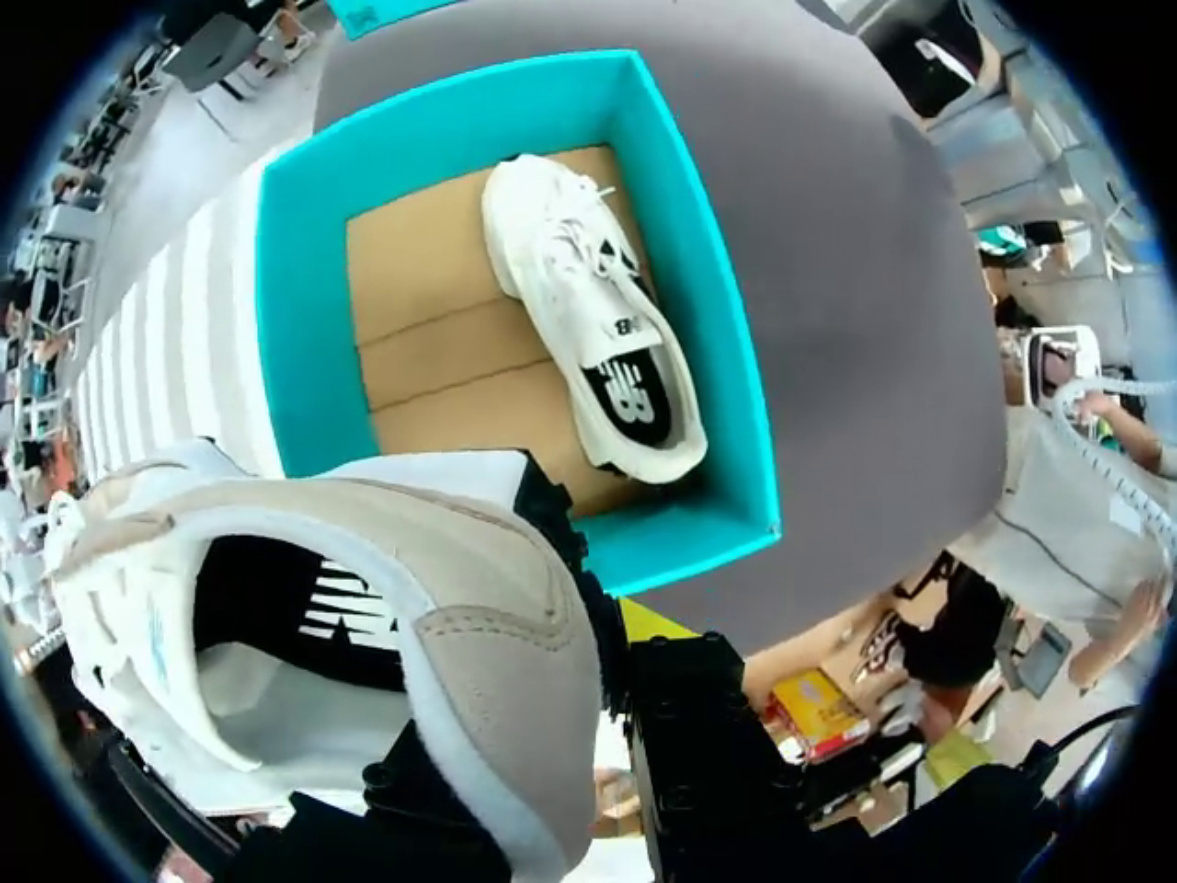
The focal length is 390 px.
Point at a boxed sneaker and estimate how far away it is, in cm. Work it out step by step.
Pixel: (589, 313)
Opposite edges: (545, 343), (646, 295)
Size in the image = √((646 − 545)² + (343 − 295)²) = 112 px
Real size ≈ 7.2 cm
Distance = focal length × real size ÷ size in the image = 390 × 7.2 ÷ 112 = 25.1 cm
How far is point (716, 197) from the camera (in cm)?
31.9
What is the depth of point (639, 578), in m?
0.221
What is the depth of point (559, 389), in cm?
33.2
